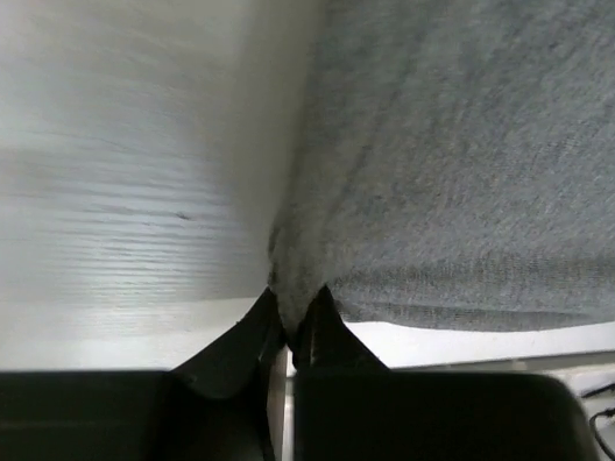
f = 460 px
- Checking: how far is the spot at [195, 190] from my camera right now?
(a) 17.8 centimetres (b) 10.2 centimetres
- b
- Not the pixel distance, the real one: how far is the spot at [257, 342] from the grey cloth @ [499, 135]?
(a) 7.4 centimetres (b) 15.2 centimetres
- a
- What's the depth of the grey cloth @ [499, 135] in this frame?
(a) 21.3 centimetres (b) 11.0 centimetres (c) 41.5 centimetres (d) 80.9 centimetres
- b
